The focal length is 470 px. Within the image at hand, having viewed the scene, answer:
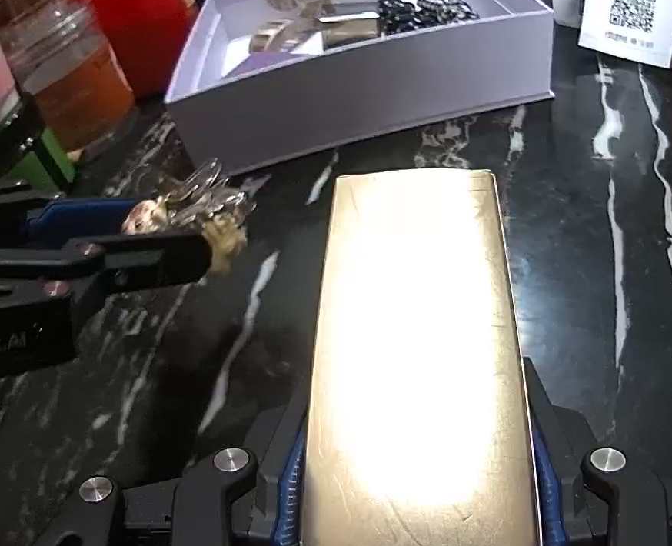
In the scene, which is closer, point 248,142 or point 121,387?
point 121,387

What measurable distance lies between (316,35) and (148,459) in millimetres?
346

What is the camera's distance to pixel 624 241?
18.1cm

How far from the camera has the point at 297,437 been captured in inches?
3.63

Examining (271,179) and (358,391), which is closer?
(358,391)

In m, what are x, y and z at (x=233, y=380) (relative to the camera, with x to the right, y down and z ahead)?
(-0.043, 0.044, 0.189)

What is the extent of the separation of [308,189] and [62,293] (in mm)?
165

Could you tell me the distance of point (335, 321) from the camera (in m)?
0.105

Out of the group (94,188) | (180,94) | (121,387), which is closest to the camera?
(121,387)

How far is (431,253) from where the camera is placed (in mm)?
110

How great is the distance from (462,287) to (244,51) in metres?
0.358

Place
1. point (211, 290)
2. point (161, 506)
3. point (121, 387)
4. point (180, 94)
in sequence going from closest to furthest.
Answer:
point (161, 506) → point (121, 387) → point (211, 290) → point (180, 94)

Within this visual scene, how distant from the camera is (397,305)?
104 mm

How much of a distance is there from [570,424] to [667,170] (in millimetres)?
191

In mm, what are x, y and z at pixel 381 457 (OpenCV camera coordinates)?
(8, 36, 86)

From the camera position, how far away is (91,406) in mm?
197

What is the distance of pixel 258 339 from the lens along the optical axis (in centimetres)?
19.9

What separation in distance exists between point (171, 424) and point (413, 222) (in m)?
0.134

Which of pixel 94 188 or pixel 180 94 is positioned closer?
pixel 180 94

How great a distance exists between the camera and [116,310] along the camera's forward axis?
23.1 cm

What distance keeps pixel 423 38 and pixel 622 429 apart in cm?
20.6

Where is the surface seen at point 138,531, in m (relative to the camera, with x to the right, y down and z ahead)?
(-0.037, 0.045, 0.070)

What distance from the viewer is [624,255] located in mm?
177
